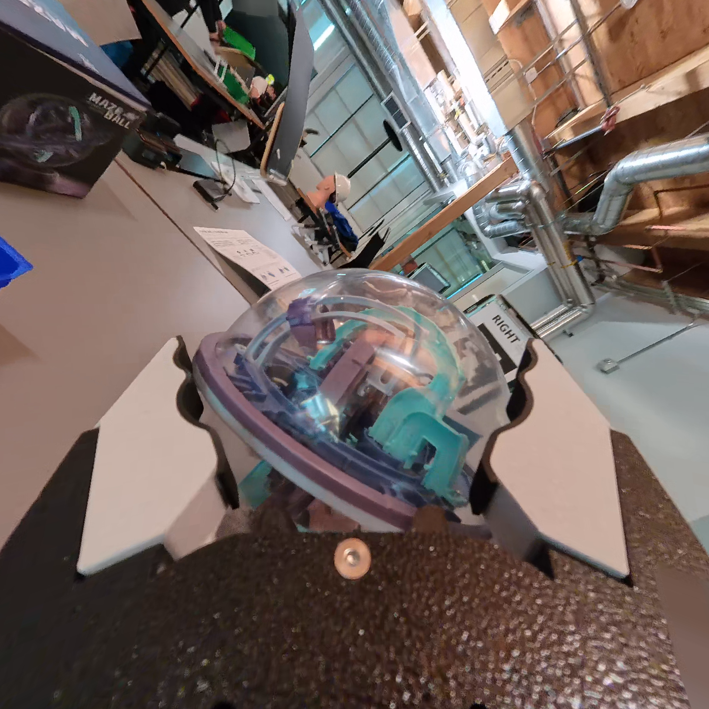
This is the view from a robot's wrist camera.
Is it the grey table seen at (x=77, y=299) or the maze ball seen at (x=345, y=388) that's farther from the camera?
Between the maze ball seen at (x=345, y=388) and the grey table seen at (x=77, y=299), the one that lies farther from the camera is the grey table.
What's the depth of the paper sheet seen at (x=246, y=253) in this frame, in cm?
The camera is separated from the paper sheet seen at (x=246, y=253) by 80.2 cm.
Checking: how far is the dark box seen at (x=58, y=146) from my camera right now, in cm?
Along the camera's viewing axis, the dark box seen at (x=58, y=146) is 36.6 cm out.
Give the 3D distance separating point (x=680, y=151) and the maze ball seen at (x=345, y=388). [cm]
The actual distance between point (x=680, y=151) and the maze ball seen at (x=345, y=388) is close to 276.1 cm.
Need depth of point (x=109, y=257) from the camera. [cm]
In camera coordinates, point (x=109, y=257) has a depth of 42.8 cm.
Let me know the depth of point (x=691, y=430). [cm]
The picture puts point (x=691, y=430) at a depth of 209.7 cm.
